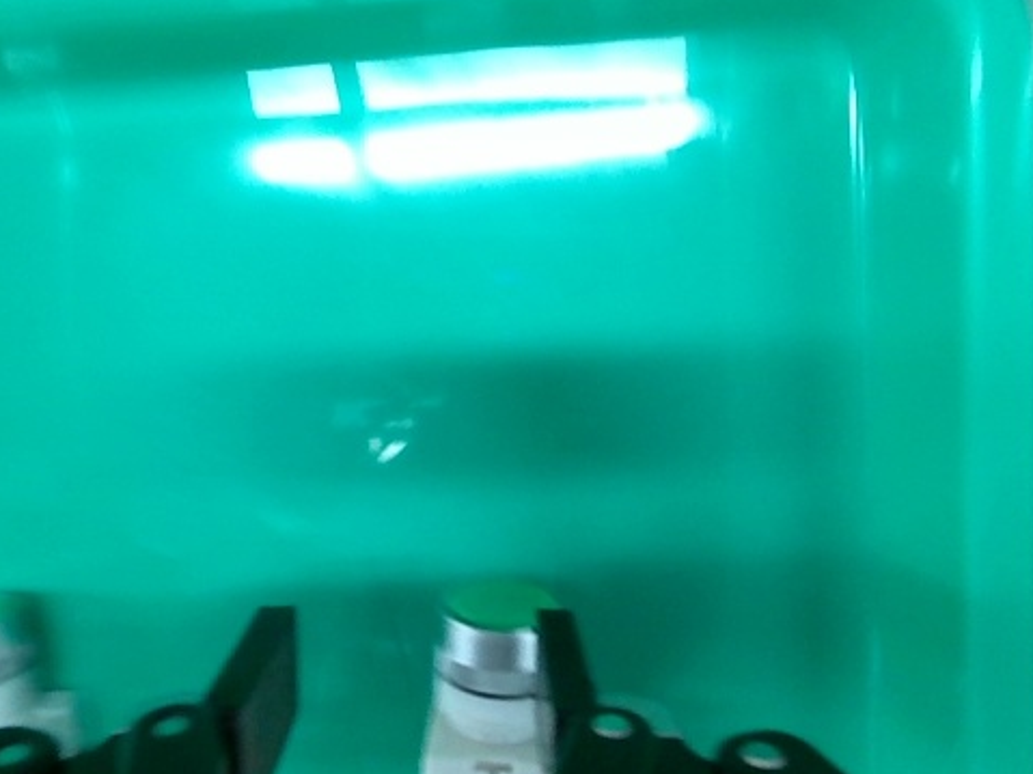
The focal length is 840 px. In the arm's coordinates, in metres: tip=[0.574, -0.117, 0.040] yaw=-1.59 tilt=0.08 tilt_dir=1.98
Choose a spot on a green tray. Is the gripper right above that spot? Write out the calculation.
Green tray: at (934, 354)
Going straight down, the gripper lands at: (437, 568)
Error right in the image ≈ 0.111 m
Error up in the image ≈ 0.054 m
Image right, in the arm's axes = (cos(yaw), sin(yaw)) = (cos(-1.59), sin(-1.59)) = (-0.019, -1.000)
Image up, in the arm's axes = (-sin(yaw), cos(yaw)) = (1.000, -0.019)
Move = error right * image right + error up * image up = 0.111 * (-0.019, -1.000) + 0.054 * (1.000, -0.019) = (0.052, -0.112) m
Goal = tip + move = (0.574, -0.117) + (0.052, -0.112) = (0.626, -0.229) m
Distance to move = sqrt(0.052^2 + (-0.112)^2) = 0.123 m
Lined up (within 0.02 m)? 0.123 >= 0.02, so no
